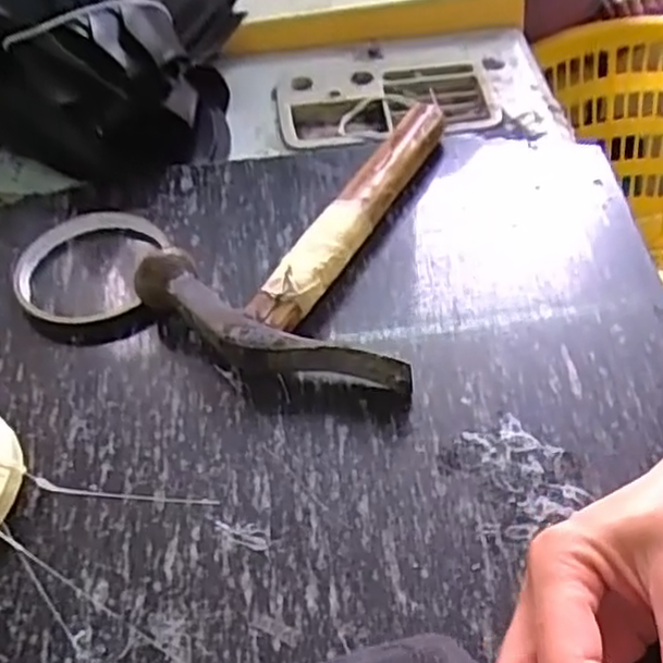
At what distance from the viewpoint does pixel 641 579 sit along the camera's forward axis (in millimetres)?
206

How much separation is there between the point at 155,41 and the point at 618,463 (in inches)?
14.78

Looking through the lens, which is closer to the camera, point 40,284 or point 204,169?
point 40,284

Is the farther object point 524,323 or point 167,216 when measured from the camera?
point 167,216

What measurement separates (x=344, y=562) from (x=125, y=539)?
0.095 m

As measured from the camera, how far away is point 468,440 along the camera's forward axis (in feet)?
1.108

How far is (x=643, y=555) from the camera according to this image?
0.208 metres

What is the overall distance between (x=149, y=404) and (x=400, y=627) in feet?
0.546

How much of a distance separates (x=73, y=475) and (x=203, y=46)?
0.367 meters

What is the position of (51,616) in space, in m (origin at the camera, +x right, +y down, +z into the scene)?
(-0.111, 0.116, 0.309)

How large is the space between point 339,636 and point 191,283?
19.1 centimetres

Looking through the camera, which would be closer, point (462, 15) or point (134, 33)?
point (134, 33)

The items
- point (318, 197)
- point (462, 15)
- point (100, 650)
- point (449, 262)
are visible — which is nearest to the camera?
point (100, 650)

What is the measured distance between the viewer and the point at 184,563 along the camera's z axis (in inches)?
12.47

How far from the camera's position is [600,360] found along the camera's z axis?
360mm

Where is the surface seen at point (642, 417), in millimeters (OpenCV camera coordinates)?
(147, 40, 336)

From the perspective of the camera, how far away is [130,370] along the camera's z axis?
395mm

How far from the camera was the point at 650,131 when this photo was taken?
1.110 metres

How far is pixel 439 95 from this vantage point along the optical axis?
574 mm

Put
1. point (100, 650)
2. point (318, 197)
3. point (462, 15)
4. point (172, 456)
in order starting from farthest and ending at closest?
1. point (462, 15)
2. point (318, 197)
3. point (172, 456)
4. point (100, 650)

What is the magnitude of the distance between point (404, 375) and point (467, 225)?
128 mm

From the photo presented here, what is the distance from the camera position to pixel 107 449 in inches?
14.27

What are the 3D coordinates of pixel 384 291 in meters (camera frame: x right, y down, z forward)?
(0.030, -0.020, 0.413)
